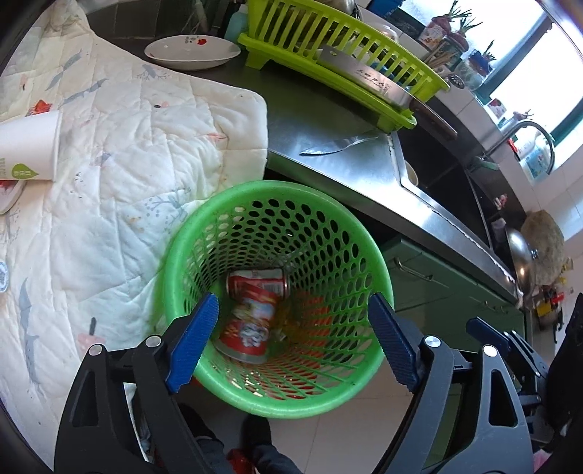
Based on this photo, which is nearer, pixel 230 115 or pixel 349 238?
pixel 230 115

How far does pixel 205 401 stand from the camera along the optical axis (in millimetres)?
648

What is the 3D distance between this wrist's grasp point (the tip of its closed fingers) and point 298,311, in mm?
326

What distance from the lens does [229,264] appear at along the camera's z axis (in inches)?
15.71

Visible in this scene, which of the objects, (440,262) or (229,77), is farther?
(440,262)

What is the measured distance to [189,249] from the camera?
20.5 cm

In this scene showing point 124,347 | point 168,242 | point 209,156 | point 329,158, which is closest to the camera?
point 124,347

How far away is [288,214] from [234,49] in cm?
34.4

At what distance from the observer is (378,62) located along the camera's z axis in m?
0.290

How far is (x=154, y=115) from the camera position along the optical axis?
0.648 ft

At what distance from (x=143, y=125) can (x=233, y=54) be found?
24.9 centimetres

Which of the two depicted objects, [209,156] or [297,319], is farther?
[297,319]

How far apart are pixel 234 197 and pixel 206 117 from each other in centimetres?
10.3

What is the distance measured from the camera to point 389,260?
41.1 centimetres

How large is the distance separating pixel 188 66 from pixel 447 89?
0.459 meters

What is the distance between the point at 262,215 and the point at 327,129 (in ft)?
0.561

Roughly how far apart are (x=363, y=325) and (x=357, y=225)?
0.456 ft

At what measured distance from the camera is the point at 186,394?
0.630 metres

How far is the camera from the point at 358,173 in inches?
11.97

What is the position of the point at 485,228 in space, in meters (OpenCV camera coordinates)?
(0.562, -0.020, 0.477)

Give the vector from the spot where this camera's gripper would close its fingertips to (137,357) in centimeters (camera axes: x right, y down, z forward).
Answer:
(-5.6, 0.9, -7.3)

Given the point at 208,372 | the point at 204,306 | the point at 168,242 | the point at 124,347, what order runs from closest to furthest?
the point at 204,306, the point at 124,347, the point at 208,372, the point at 168,242

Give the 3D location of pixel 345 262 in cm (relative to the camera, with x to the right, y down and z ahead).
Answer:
(7.8, 4.0, 33.1)

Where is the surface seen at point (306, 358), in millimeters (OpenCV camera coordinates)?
(22, 197, 320)

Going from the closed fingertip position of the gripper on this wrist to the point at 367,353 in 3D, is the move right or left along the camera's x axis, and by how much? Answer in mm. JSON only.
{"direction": "right", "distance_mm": 91}

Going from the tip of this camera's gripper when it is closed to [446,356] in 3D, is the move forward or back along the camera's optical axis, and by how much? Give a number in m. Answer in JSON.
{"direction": "back", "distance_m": 0.072}

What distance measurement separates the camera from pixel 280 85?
0.341 m
